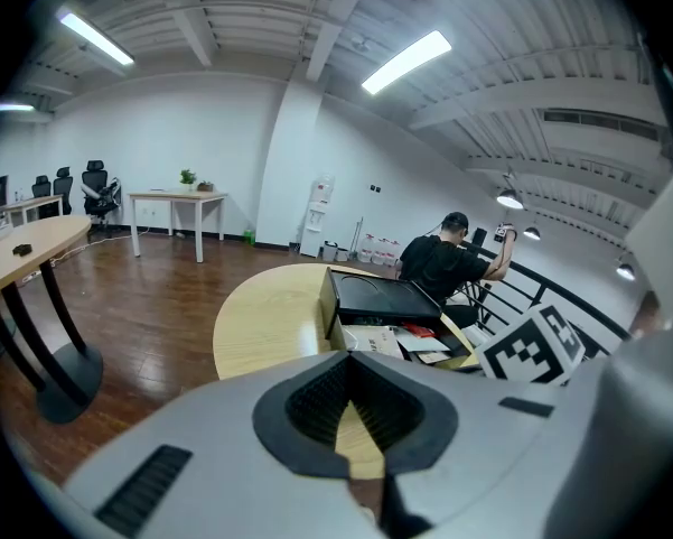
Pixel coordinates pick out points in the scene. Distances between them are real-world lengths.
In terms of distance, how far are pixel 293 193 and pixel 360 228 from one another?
130.7 cm

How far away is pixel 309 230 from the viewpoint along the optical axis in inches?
99.57

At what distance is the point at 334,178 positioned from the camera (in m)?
2.380

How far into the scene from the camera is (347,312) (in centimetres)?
27.4

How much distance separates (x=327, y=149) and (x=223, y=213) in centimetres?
189.0

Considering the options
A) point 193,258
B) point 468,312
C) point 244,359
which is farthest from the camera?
point 193,258

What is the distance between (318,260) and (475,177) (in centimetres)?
430.9

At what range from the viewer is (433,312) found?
33.1cm

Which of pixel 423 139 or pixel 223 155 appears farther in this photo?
pixel 423 139

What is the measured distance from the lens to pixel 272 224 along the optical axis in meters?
2.446

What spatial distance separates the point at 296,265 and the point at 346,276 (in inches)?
9.71

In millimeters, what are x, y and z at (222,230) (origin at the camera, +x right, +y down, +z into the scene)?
(-1821, -616, 2404)

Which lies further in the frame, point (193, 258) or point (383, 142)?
point (383, 142)

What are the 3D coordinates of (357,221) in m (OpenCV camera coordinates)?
(0.377, -0.867, 2.947)

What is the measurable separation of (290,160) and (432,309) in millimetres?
2568

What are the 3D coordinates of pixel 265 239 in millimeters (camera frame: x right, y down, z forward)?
(-1091, -464, 2506)

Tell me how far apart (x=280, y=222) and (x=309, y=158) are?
3.548 feet

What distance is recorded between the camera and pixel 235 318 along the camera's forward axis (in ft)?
0.933

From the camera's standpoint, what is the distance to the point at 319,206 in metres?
2.430

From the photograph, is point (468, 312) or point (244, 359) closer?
point (244, 359)

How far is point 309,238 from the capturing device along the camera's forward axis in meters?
2.575

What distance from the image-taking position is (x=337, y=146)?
232.0 centimetres

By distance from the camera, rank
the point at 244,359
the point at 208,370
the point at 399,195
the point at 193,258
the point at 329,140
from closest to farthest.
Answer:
the point at 244,359
the point at 208,370
the point at 193,258
the point at 329,140
the point at 399,195
